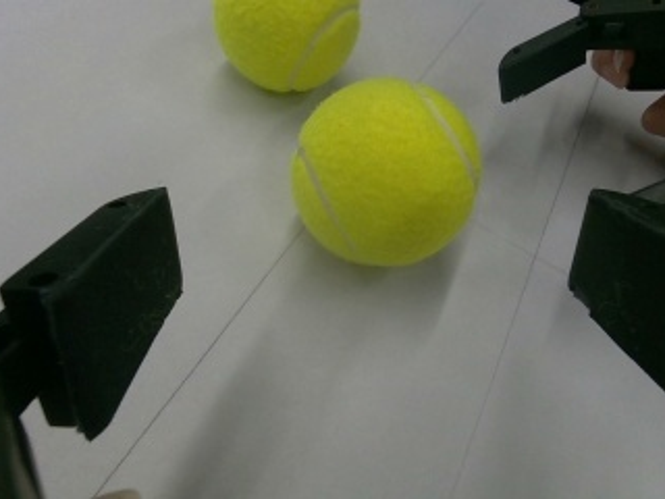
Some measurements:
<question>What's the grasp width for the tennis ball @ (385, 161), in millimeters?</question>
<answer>Around 62 mm across.</answer>
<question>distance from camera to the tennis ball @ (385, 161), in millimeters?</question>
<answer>About 134 mm.</answer>
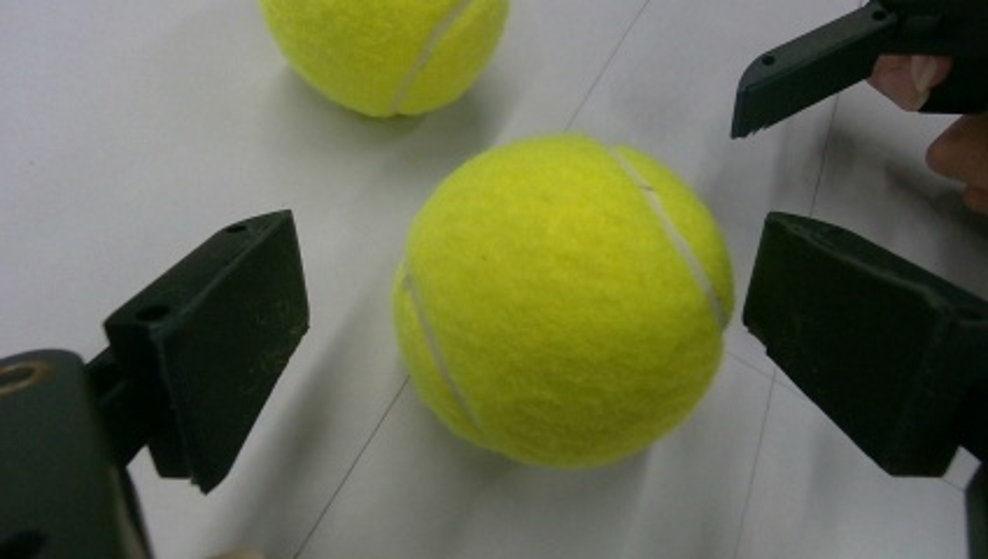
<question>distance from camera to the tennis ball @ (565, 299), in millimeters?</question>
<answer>About 75 mm.</answer>
